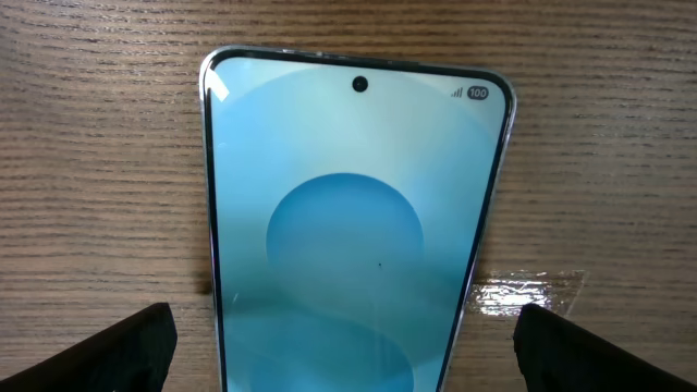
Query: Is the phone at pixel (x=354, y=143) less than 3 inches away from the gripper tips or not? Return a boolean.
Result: True
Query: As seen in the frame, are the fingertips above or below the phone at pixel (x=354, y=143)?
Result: Below
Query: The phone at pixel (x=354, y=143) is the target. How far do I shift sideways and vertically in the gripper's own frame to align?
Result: Right by 0.1 inches, up by 1.9 inches
